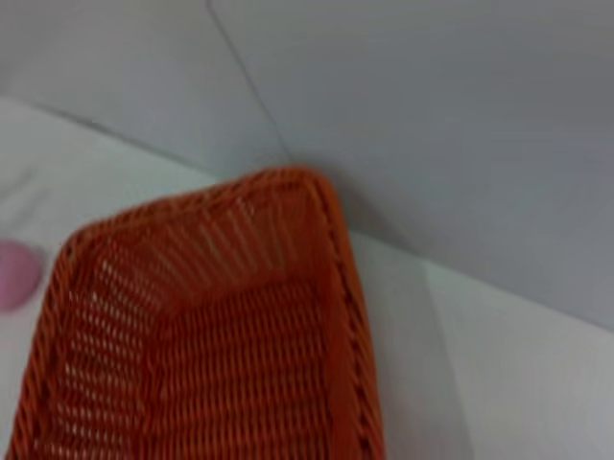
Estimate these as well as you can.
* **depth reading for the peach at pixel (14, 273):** 510 mm
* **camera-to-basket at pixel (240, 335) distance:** 435 mm
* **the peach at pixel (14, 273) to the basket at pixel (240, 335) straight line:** 221 mm
